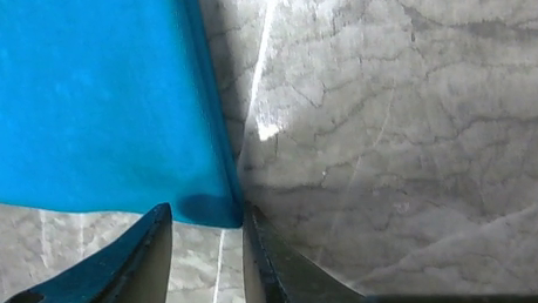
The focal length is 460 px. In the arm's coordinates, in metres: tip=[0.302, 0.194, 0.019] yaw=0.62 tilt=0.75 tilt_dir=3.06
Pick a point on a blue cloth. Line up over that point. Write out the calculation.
Blue cloth: at (24, 14)
Spot straight below the gripper: (215, 210)
Offset right in the picture ≈ -0.082 m
Offset up in the picture ≈ 0.057 m
Picture right, in the arm's axes = (cos(yaw), sin(yaw)) = (cos(0.62), sin(0.62)) = (0.814, 0.581)
Picture up, in the arm's axes = (-sin(yaw), cos(yaw)) = (-0.581, 0.814)
Move = offset right × picture right + offset up × picture up = -0.082 × (0.814, 0.581) + 0.057 × (-0.581, 0.814) = (-0.100, -0.001) m
Target = tip + move = (0.302, 0.194) + (-0.100, -0.001) = (0.202, 0.193) m
Distance to move = √((-0.100)² + (-0.001)²) = 0.100 m
Lined up before the move (within 0.02 m)? 0.100 ≥ 0.02, so no
